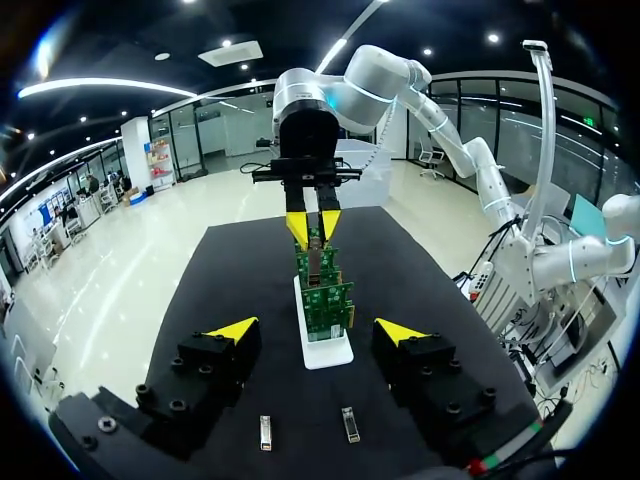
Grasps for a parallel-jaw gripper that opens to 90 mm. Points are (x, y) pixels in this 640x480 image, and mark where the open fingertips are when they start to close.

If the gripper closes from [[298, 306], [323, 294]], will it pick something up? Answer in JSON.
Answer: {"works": false, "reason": "misses"}

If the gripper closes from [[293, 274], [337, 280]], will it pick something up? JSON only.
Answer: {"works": true}

